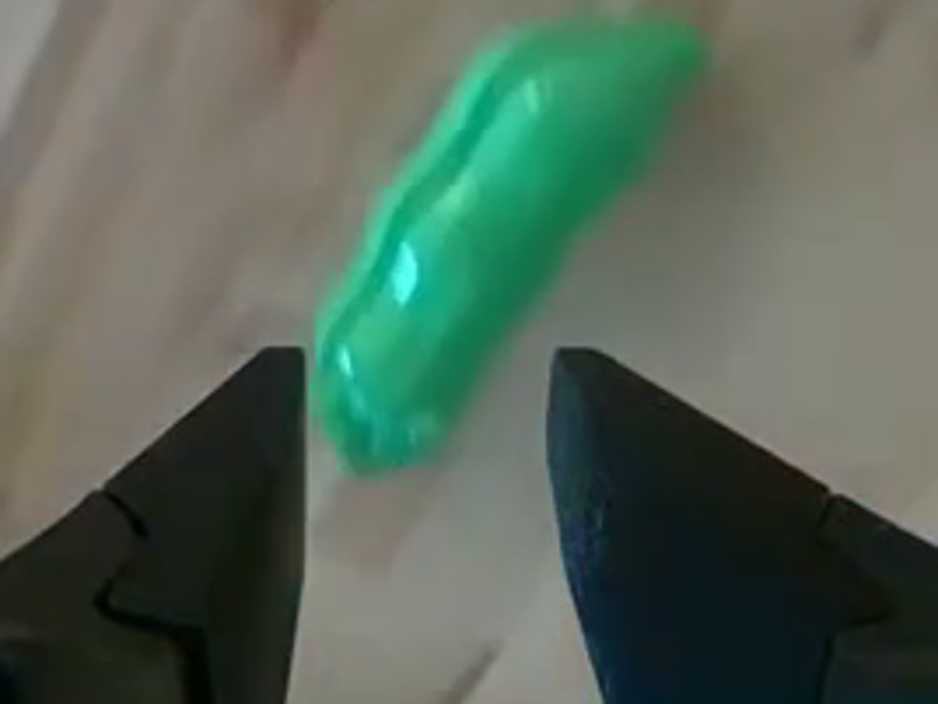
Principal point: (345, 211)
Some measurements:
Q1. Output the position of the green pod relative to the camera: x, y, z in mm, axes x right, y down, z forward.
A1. 31, -12, 168

